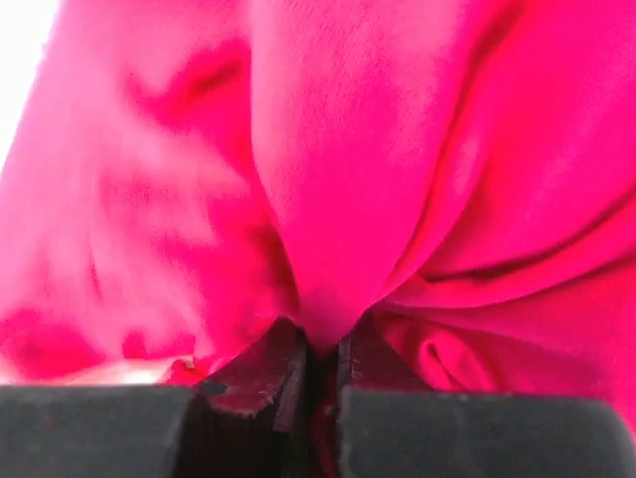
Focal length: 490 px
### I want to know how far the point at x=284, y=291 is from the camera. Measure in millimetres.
roughly 130 millimetres

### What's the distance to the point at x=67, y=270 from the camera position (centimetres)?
roughly 14.3 centimetres

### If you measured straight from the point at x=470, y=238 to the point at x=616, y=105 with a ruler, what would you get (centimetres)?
roughly 4.8 centimetres

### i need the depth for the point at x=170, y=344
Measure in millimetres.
roughly 142 millimetres

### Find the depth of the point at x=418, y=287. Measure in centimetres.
roughly 13.3 centimetres

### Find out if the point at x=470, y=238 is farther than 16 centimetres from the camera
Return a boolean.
false

